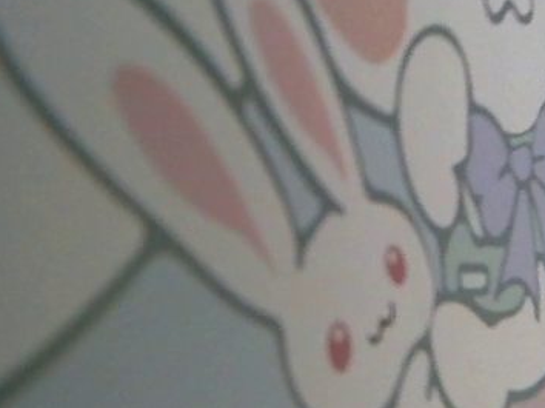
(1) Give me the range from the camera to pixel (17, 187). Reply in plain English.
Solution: Around 3.1 centimeters.
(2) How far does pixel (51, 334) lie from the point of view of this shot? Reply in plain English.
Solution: Around 2.9 centimeters.
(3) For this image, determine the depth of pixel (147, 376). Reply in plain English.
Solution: I'd say 3.2 centimeters.
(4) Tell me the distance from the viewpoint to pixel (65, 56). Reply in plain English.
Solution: I'd say 3.5 centimeters.
